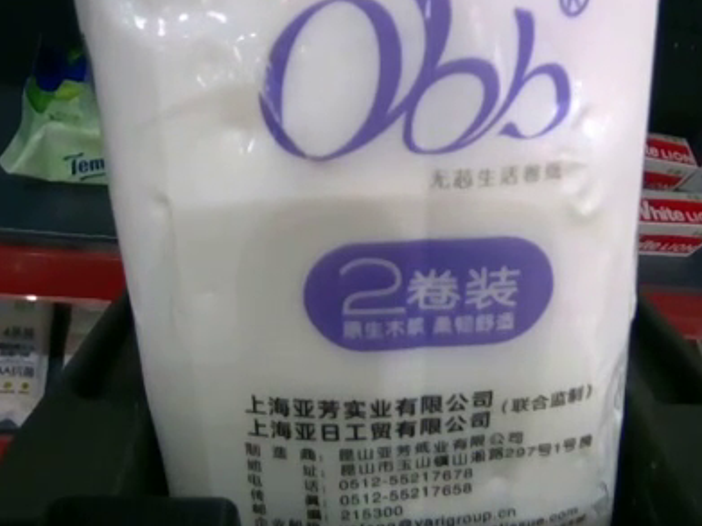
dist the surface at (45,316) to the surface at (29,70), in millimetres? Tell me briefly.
From the surface at (45,316) to the surface at (29,70) it is 393 millimetres.

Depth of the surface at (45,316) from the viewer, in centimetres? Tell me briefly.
In camera coordinates, the surface at (45,316) has a depth of 72.2 centimetres.

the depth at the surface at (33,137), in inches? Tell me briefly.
In camera coordinates, the surface at (33,137) has a depth of 13.8 inches.

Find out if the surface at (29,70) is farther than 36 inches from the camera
no

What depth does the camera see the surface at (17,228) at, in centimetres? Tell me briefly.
Looking through the camera, the surface at (17,228) is about 35.4 centimetres away.

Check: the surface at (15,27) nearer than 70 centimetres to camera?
yes

